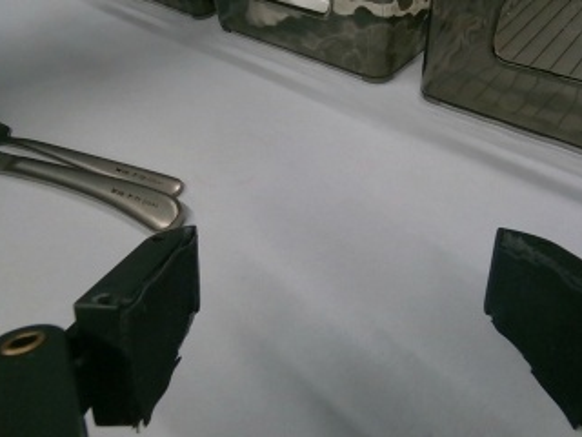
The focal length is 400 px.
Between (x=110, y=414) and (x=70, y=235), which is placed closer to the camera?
(x=110, y=414)

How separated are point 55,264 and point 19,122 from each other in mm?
132

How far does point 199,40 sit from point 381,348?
25.5 cm

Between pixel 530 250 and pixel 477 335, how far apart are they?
0.185ft

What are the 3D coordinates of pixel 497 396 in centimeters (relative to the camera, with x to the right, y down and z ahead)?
(6.1, 5.2, 11.4)

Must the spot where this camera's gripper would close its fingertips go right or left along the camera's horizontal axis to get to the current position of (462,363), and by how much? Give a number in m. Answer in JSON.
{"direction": "right", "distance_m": 0.041}

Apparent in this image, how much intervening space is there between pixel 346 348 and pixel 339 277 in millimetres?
27

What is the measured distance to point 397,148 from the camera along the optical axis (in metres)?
0.187

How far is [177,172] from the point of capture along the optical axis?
19.9 centimetres

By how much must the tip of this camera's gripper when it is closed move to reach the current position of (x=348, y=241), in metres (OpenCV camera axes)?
(0.011, 0.001, 0.045)

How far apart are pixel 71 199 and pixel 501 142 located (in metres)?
0.208

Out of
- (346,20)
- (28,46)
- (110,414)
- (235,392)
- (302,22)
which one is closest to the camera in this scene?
(110,414)

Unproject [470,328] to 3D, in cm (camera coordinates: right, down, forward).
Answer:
(5.9, 3.6, 12.8)

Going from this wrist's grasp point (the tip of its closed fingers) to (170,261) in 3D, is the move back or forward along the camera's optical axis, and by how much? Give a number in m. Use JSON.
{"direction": "back", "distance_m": 0.036}

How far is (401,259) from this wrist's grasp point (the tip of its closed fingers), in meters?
0.047

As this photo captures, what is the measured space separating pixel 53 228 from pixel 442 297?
0.564 feet

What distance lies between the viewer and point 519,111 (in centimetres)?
17.7

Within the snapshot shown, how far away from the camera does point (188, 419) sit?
12.3cm

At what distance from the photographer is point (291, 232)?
164 mm

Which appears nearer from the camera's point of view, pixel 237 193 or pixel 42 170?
pixel 237 193

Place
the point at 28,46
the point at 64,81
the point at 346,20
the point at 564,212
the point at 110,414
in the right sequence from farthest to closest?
1. the point at 28,46
2. the point at 64,81
3. the point at 346,20
4. the point at 564,212
5. the point at 110,414

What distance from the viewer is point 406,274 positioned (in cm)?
14.4

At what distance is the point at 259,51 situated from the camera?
26.7cm

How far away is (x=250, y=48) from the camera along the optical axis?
0.889 feet

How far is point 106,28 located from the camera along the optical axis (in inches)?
12.89

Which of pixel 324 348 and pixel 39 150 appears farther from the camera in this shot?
pixel 39 150

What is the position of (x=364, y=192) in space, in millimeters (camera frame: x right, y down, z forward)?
(32, -12, 172)
